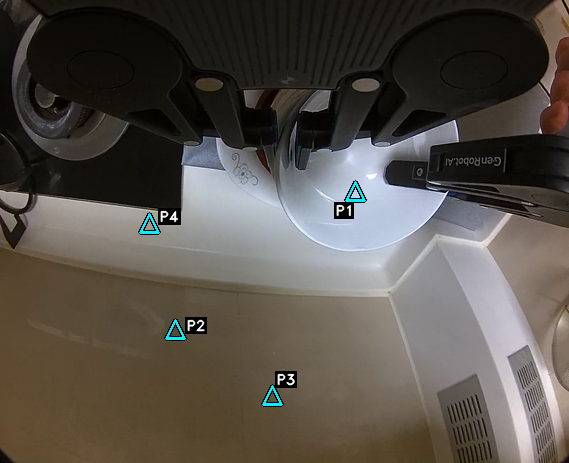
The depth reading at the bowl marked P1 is 177 mm.
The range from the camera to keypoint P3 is 280 mm.
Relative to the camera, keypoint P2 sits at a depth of 308 mm.
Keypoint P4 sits 339 mm from the camera.
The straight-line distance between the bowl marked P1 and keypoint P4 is 290 mm.
